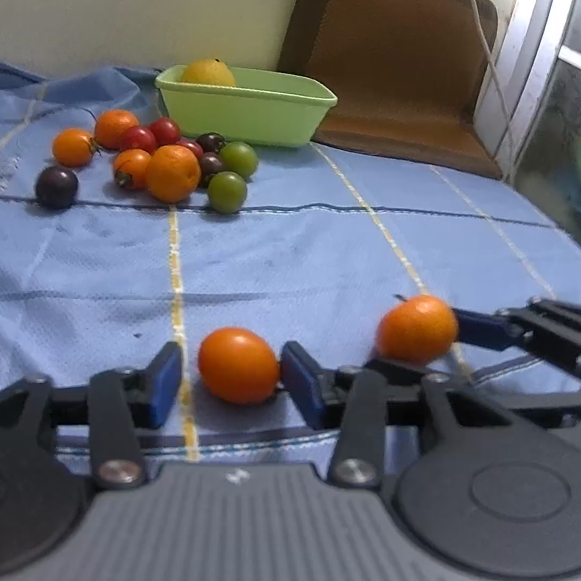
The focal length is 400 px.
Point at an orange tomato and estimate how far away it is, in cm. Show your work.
Pixel: (238, 366)
Edge pixels: (197, 365), (279, 365)
Span in the image = 279 − 197 = 82 px
Real span ≈ 3.0 cm
Depth = focal length × real span ÷ span in the image = 400 × 3.0 ÷ 82 = 14.6 cm
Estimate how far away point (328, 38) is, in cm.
45.0
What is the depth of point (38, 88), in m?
0.39
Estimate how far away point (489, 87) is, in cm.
56.0
